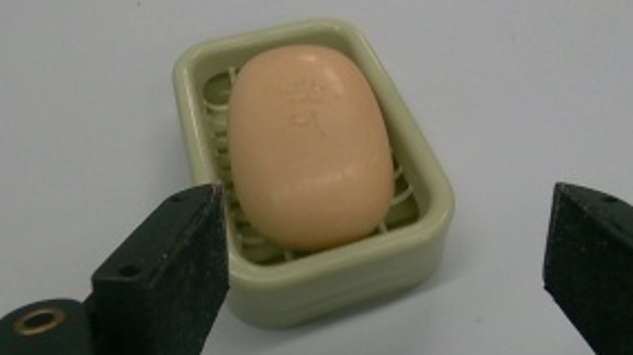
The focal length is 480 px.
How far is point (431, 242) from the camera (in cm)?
16.0
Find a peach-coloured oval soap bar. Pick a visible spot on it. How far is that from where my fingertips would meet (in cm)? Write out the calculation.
Where the fingertips would meet: pixel (376, 218), depth ≈ 11.4 cm
Peach-coloured oval soap bar: pixel (307, 136), depth ≈ 16.3 cm
Ahead = object depth - fingertip depth = 16.3 - 11.4 = 4.9 cm
Right of the fingertips ≈ -1.9 cm
Down from the fingertips ≈ -2.4 cm
Total distance = √(ahead² + right² + down²) = √(4.9² + (-1.9)² + (-2.4)²) = 5.8 cm
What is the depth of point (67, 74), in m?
0.245
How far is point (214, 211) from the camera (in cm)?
9.0
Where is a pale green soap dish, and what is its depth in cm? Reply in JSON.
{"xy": [292, 285], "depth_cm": 14.9}
